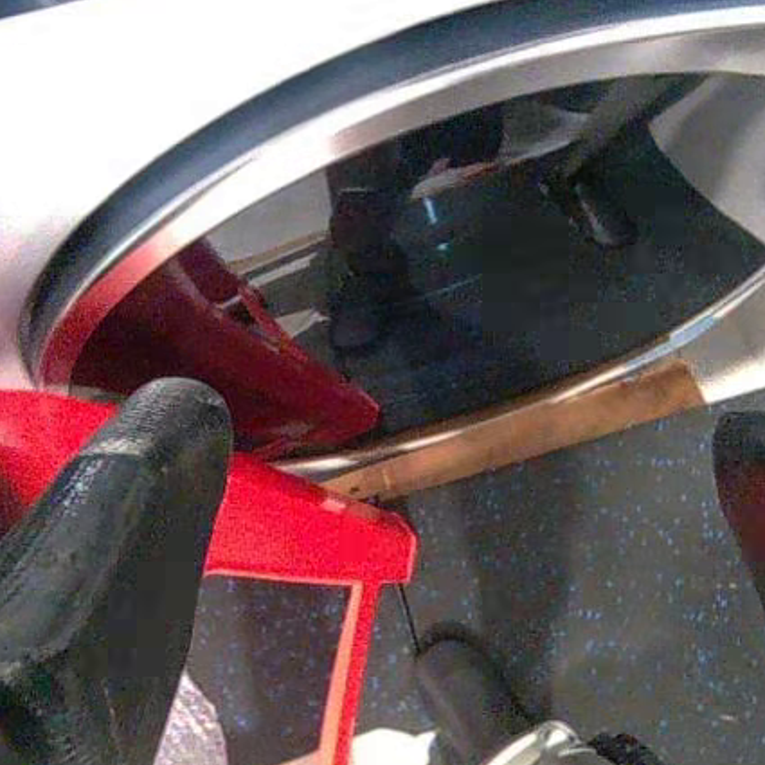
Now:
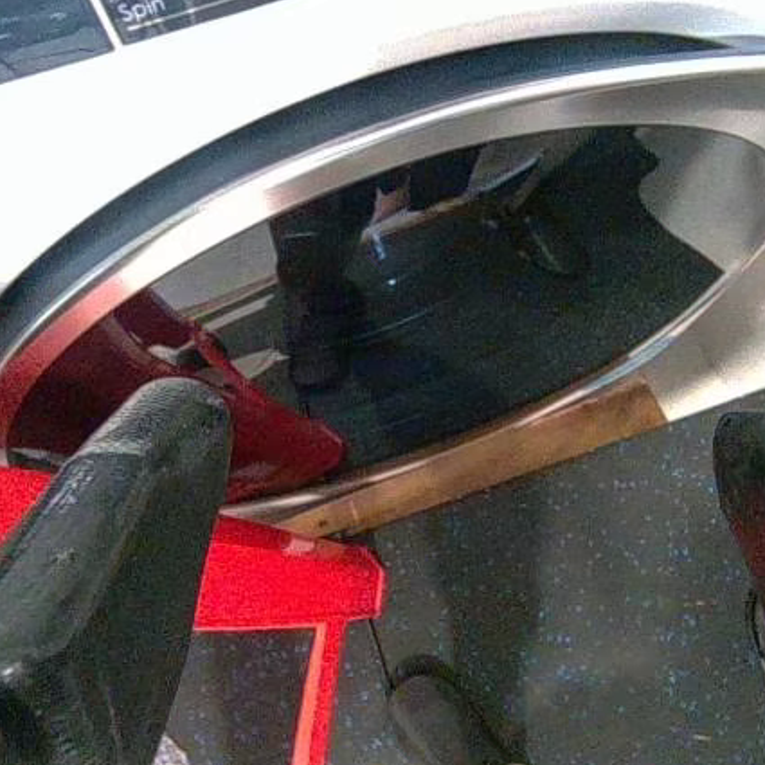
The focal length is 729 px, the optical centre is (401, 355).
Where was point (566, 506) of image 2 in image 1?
[600, 482]
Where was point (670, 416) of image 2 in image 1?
[709, 398]
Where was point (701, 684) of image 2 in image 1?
[729, 666]
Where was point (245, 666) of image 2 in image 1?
[275, 624]
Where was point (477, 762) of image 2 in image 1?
[502, 729]
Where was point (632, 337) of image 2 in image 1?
[674, 316]
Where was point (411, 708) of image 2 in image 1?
[437, 672]
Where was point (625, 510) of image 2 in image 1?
[660, 489]
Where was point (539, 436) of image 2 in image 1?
[574, 412]
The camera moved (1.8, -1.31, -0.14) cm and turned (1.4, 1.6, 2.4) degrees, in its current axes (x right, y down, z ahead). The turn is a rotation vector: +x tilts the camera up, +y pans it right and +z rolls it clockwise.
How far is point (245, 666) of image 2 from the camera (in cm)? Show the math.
In image 1: (275, 624)
Lens distortion: small
With the camera's turn undone = (275, 624) rotated by (-1.4, -1.6, -2.4) degrees = (265, 651)
Disparity in x = 265 - 245 = 20 px
Pixels from centre = 265 - 401 = -136 px
Depth = (focal length * move right - pixels from centre * move ahead) / disparity = (729 * 1.8 - (-136) * (-0.14)) / 20 = (1312.2 - 19.04) / 20 = 1293.16 / 20 = 64.7 cm
